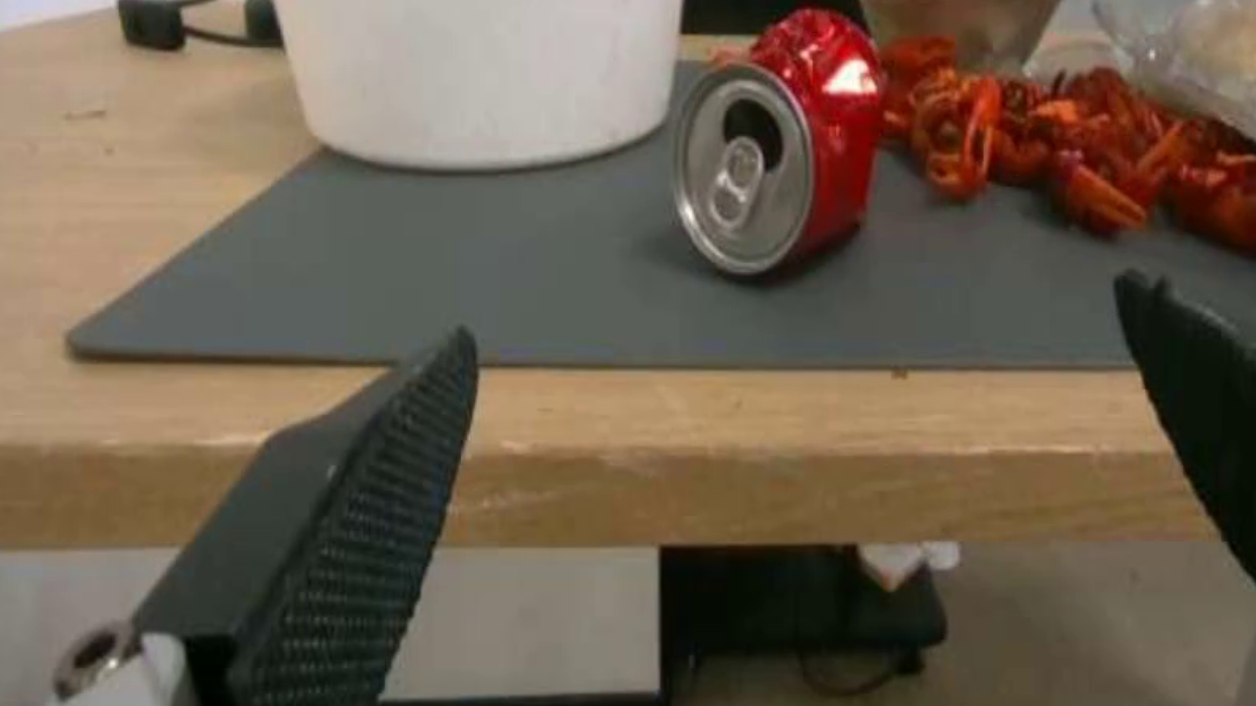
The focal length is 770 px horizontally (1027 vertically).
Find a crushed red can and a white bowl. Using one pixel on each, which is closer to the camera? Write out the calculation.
Crushed red can: pixel (776, 136), depth ≈ 25.1 cm
White bowl: pixel (482, 26), depth ≈ 31.7 cm
Comparison: 25.1 < 31.7
Answer: crushed red can
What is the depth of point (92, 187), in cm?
31.6
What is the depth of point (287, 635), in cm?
6.8
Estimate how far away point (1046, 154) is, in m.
0.358
